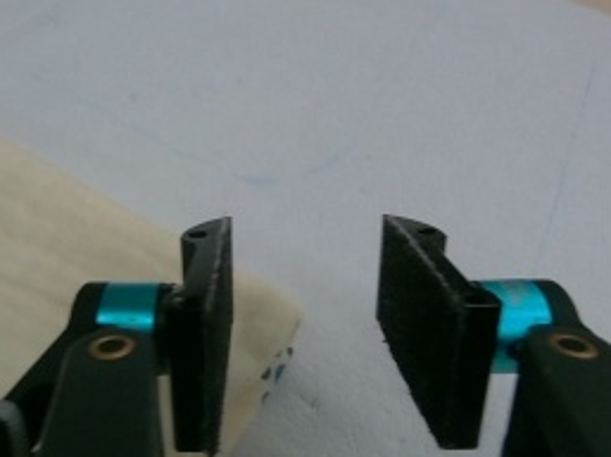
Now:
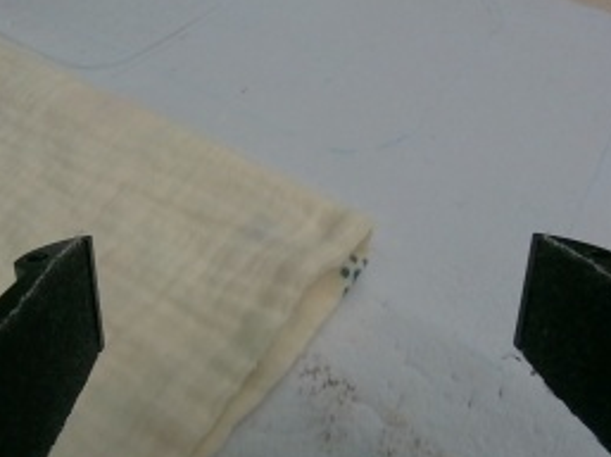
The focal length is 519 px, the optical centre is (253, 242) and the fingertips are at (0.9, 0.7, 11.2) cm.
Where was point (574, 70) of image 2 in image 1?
[525, 67]
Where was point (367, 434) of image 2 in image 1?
out of view
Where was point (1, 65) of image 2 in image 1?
out of view
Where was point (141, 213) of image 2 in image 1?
out of view
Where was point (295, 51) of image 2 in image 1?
[200, 44]
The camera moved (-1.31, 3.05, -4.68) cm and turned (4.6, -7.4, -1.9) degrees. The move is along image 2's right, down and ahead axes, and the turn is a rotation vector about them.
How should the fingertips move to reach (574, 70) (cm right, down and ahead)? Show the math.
In image 1: (525, 67)
Lens distortion: small
With the camera's turn undone = (525, 67) rotated by (-4.6, 7.4, 1.9) degrees = (615, 111)
Disparity in x = 615 − 574 = 41 px
Pixels from centre = 615 − 253 = 362 px
Depth = (focal length × move right − pixels from centre × move ahead) / disparity = (519 × (-1.31) − 362 × (-4.68)) / 41 = (-679.89 − (-1694.16)) / 41 = 1014.27 / 41 = 24.7 cm
Right of the camera = (x − centre x) × depth / focal length = (574 − 253) × 24.7 / 519 = 15.3 cm
Down from the camera = (y − centre y) × depth / focal length = (70 − 242) × 24.7 / 519 = -8.2 cm
Offset = (right, down, depth) − fingertips = (15.3, -8.2, 24.7) − (0.9, 0.7, 11.2) = (14.4, -8.9, 13.5) cm
Between the fingers? no
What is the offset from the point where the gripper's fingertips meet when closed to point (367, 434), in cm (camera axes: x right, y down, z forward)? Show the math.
In image 1: out of view, so can't triangulate
Depth ≈ 14.2 cm
Right of the camera = (x − centre x) × depth / focal length = (367 − 253) × 14.2 / 519 = 3.1 cm
Down from the camera = (y − centre y) × depth / focal length = (434 − 242) × 14.2 / 519 = 5.3 cm
Offset = (right, down, depth) − fingertips = (3.1, 5.3, 14.2) − (0.9, 0.7, 11.2) = (2.2, 4.6, 3.0) cm
Between the fingers? no
